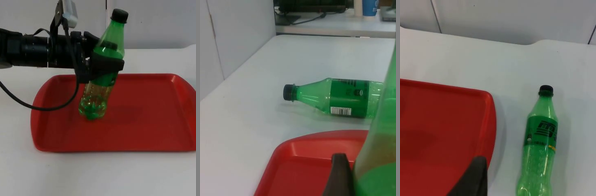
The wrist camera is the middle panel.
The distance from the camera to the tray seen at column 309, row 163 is 32.5 centimeters.
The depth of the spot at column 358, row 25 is 107.0 centimeters.
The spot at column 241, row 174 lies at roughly 31.8 centimeters from the camera.
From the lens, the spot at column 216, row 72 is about 53.4 centimeters away.
